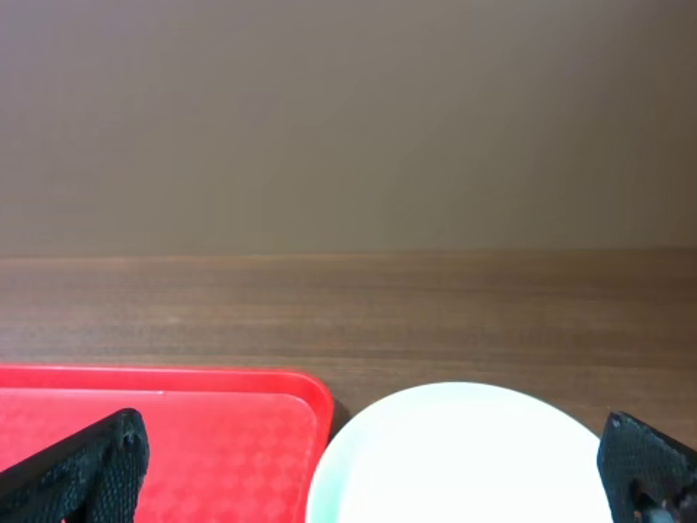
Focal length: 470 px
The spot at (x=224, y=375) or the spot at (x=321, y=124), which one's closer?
the spot at (x=224, y=375)
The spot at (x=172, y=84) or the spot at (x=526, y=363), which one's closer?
the spot at (x=526, y=363)
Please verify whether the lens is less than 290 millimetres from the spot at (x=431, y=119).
no
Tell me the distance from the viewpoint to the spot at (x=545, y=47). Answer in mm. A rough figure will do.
506 millimetres
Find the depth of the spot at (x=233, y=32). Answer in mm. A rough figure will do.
539 millimetres
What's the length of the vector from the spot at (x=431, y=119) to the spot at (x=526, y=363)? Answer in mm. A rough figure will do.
305 millimetres
